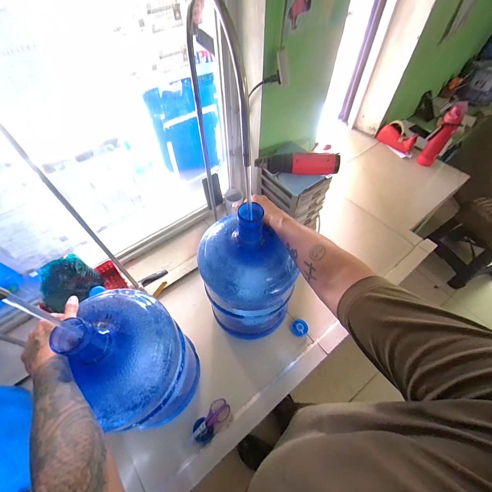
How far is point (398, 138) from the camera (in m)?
1.296
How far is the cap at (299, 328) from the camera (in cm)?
84.3
